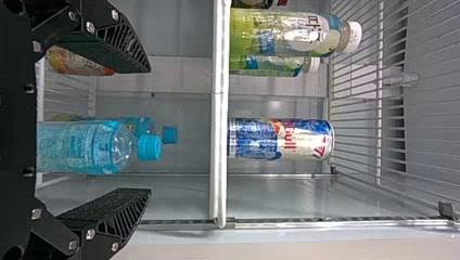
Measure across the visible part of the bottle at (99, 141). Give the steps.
Actual span ≈ 5.9 cm
Edge pixels: (99, 121), (99, 173)
Span in pixels = 173 - 121 = 52 px
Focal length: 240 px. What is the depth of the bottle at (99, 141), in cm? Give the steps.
Distance = focal length × actual span / span in pixels = 240 × 5.9 / 52 = 27.2 cm
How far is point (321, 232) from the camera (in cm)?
25.2
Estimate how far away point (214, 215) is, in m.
0.226
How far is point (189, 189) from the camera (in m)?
0.416
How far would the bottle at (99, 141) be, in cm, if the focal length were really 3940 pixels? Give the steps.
Distance = focal length × actual span / span in pixels = 3940 × 5.9 / 52 = 447.0 cm
